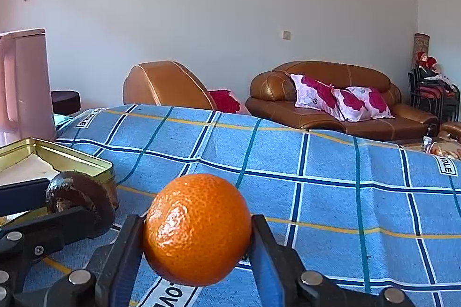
In standard image pixel coordinates, would the check x(the dimpled large orange at (198,227)) < x(the pink jug) pass?
no
Which way would you flick the dimpled large orange at (198,227), right or left from the camera's view, to shrink its gap to the pink jug?
left
Would a student be correct in claiming the camera is closer to the dimpled large orange at (198,227) than to the pink jug?
yes
For which would a laser rangefinder at the camera measure a shorter light flight time: the dimpled large orange at (198,227) or the pink jug?
the dimpled large orange
Cropping slivers off the image's lower edge, which object is lost sooner, the pink jug or the dimpled large orange at (198,227)?
the dimpled large orange
If you pan a magnifier upward starting at the photo's bottom edge, which of the dimpled large orange at (198,227) or the pink jug does it pass over first?
the dimpled large orange
